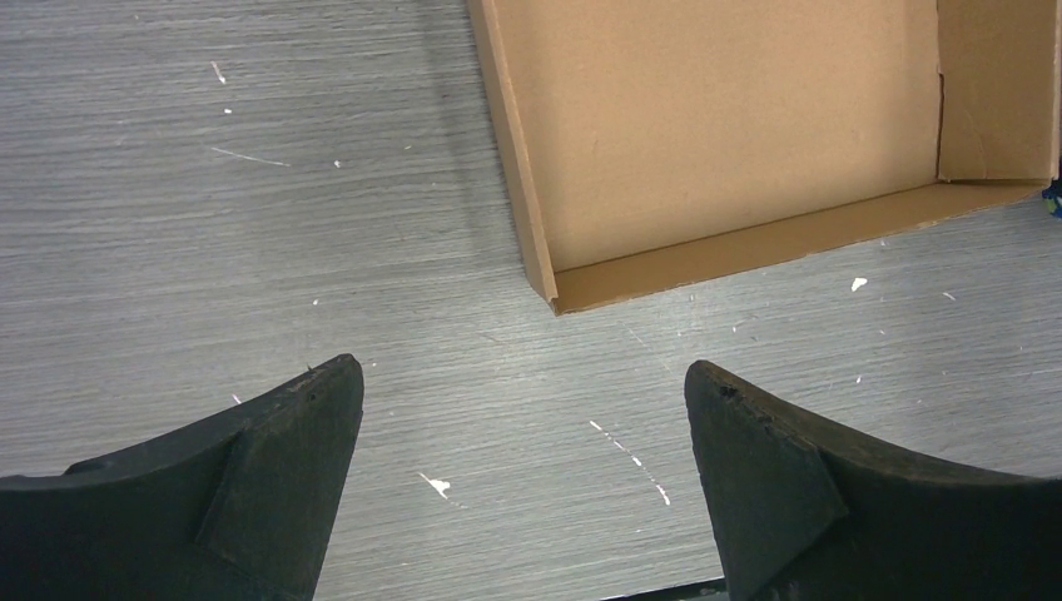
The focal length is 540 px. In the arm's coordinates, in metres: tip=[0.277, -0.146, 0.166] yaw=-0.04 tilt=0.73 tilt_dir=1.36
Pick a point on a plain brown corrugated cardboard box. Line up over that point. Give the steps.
Plain brown corrugated cardboard box: at (739, 134)
Going straight down, the gripper lands at: (483, 292)
Gap right in the image ≈ 0.142 m
Gap up in the image ≈ 0.087 m
Image right, in the arm's axes = (cos(yaw), sin(yaw)) = (cos(-0.04), sin(-0.04)) = (0.999, -0.040)
Image up, in the arm's axes = (-sin(yaw), cos(yaw)) = (0.040, 0.999)
Move = gap right × image right + gap up × image up = 0.142 × (0.999, -0.040) + 0.087 × (0.040, 0.999) = (0.145, 0.081) m
Goal = tip + move = (0.277, -0.146) + (0.145, 0.081) = (0.422, -0.065) m
Distance to move = √(0.145² + 0.081²) = 0.166 m
Lined up to begin with (within 0.02 m)? 0.166 ≥ 0.02, so no
